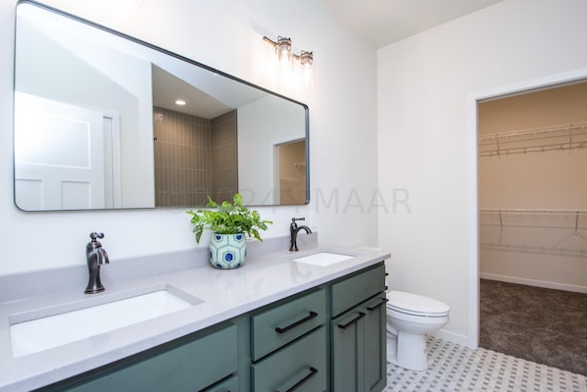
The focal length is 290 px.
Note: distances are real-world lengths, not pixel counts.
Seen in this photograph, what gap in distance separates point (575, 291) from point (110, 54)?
487 cm

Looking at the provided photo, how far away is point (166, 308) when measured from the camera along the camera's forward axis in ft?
3.36

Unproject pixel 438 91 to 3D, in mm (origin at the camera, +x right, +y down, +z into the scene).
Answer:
(1222, -879, 2477)

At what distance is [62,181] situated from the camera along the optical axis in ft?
3.25

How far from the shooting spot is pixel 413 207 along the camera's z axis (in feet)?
8.58

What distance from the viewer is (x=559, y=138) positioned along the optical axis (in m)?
3.45

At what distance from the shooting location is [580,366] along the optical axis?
1971 mm

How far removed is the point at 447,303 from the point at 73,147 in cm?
271

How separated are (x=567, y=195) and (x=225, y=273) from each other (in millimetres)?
4134

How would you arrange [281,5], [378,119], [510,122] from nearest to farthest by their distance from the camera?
[281,5] → [378,119] → [510,122]

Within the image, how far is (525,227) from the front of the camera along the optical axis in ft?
12.1

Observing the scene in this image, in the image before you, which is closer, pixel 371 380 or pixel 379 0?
pixel 371 380

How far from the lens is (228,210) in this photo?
139 cm

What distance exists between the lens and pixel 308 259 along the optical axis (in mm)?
1720

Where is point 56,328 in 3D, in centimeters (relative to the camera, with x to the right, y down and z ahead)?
(-69, 39, 82)

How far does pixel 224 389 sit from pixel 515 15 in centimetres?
292

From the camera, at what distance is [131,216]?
1158 mm

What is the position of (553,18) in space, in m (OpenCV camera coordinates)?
(1.77, -1.21, 2.02)

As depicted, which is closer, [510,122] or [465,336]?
[465,336]

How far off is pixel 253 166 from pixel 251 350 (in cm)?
103

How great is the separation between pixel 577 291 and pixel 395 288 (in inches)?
95.3

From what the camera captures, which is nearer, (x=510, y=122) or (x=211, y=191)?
(x=211, y=191)

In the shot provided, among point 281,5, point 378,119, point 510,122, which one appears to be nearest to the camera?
point 281,5
